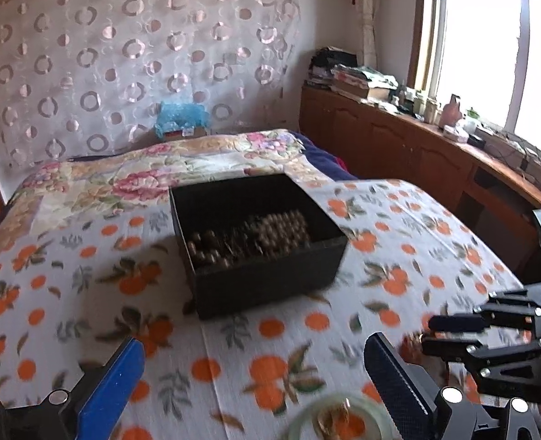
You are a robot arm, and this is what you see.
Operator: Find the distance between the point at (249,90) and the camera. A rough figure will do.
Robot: Estimated at 196 cm.
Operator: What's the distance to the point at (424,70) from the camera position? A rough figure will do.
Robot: That's 159 cm.
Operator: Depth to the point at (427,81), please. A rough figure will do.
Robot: Depth: 163 cm.
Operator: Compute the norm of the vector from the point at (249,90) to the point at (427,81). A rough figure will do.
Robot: That's roughly 132 cm.
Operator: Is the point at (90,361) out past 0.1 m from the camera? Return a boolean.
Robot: True
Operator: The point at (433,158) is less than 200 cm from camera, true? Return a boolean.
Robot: True
